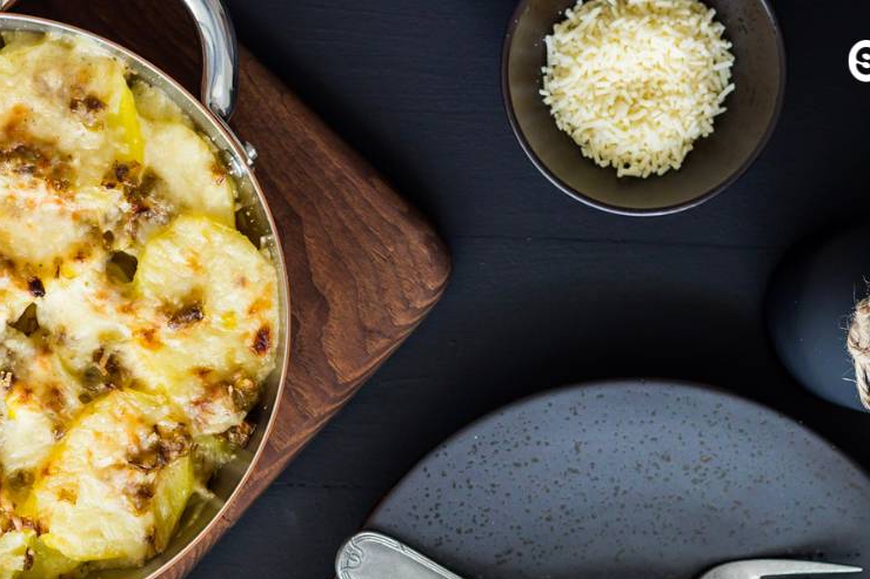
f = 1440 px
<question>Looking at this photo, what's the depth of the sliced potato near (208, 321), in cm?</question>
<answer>47.4 cm</answer>
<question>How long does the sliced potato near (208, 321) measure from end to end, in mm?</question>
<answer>70 mm</answer>
